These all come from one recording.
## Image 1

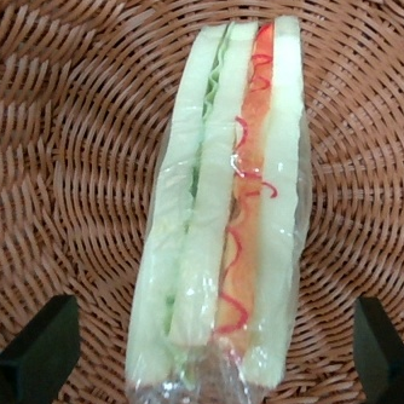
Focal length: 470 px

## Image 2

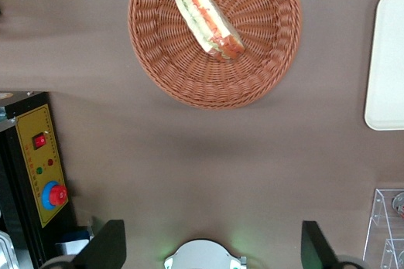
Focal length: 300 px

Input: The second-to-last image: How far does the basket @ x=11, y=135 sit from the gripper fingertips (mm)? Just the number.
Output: 142
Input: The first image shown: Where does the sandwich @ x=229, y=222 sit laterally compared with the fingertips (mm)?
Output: right: 4
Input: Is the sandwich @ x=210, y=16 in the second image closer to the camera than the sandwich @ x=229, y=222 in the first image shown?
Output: No
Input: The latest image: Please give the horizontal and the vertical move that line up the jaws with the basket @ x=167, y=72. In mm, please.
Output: left: 118, up: 91
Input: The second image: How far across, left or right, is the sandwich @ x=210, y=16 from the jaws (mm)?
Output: left: 29
